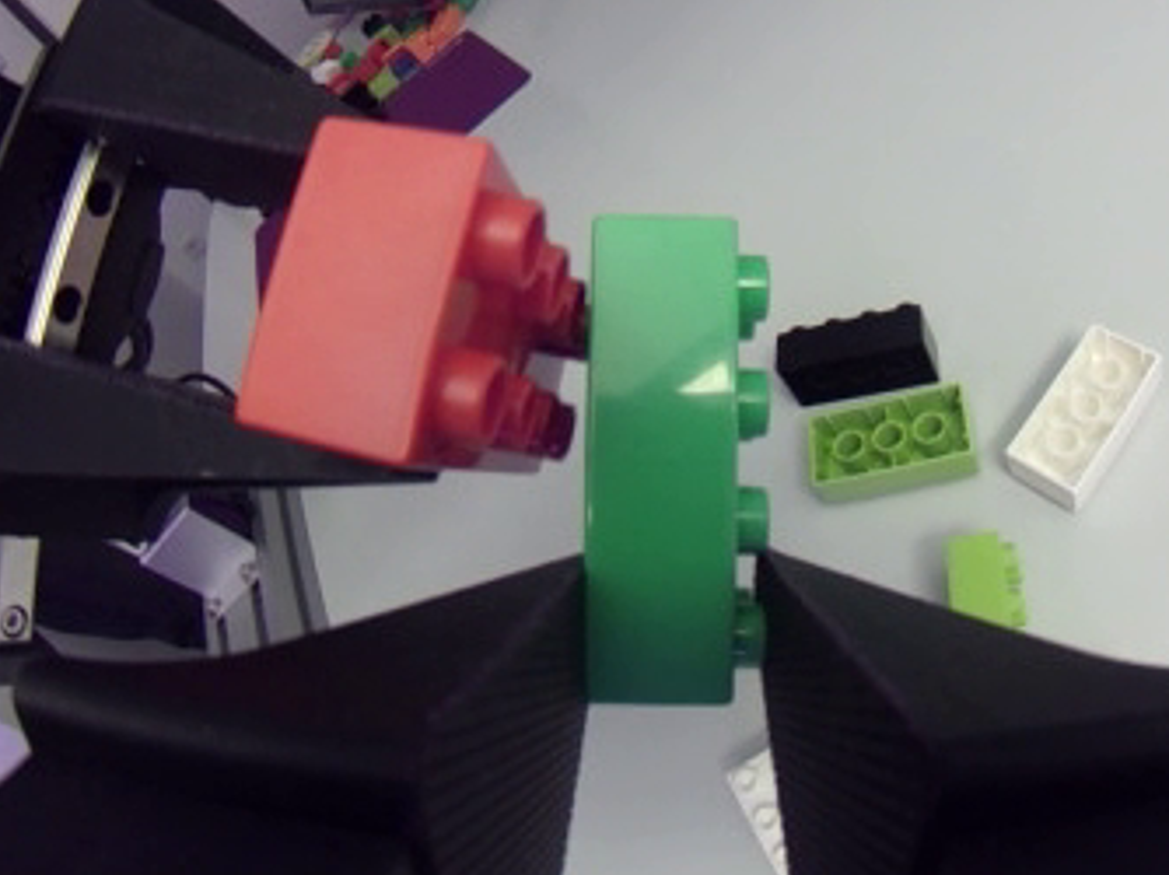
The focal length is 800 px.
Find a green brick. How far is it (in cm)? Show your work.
Location: (666, 456)
Edges: (677, 218), (677, 705)
Apparent span = 705 - 218 = 487 px
Actual span ≈ 7.5 cm
Depth = focal length · actual span / apparent span = 800 · 7.5 / 487 = 12.3 cm
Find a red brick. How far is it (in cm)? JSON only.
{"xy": [397, 299], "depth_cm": 6.8}
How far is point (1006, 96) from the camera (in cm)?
38.9
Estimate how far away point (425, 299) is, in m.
0.068
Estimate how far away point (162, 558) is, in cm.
39.8
